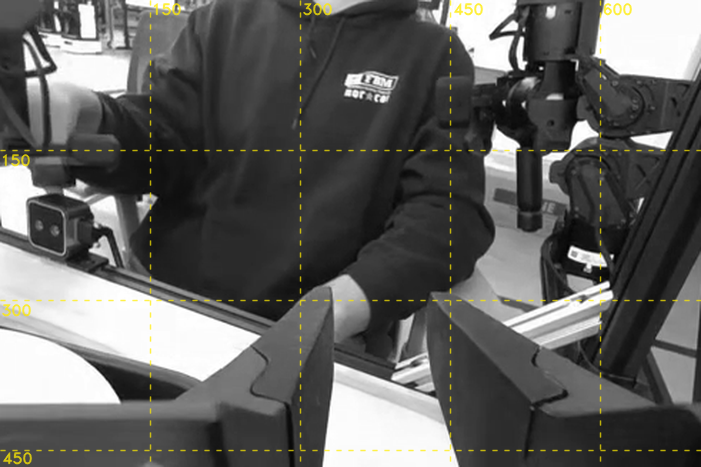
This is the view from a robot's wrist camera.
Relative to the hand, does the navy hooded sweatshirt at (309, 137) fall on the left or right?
Left
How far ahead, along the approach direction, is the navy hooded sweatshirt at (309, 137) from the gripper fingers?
40.0 centimeters
